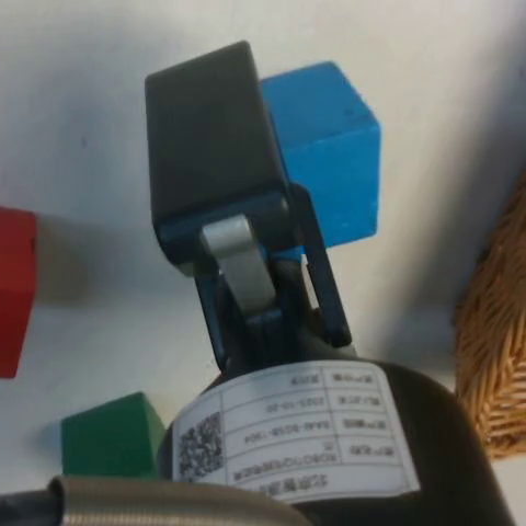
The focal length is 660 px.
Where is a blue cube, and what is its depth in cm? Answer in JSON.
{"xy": [327, 130], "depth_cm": 22.3}
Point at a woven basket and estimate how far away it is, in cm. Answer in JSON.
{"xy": [490, 323], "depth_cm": 30.7}
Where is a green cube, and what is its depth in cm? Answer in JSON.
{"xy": [113, 438], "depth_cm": 35.3}
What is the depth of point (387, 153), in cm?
28.9
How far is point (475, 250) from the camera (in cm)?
33.6
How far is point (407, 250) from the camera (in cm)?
32.9
